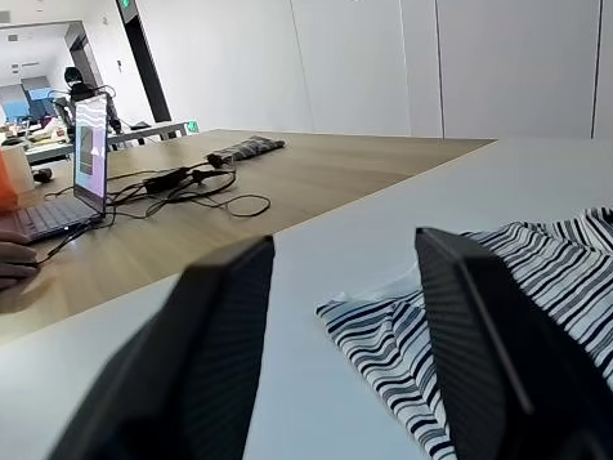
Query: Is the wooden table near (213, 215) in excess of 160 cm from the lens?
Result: No
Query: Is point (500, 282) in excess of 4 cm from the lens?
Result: Yes
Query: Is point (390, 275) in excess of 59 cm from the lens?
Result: No
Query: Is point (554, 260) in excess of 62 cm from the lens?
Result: No
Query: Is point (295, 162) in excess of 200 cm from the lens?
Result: No
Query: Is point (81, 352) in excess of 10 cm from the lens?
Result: Yes
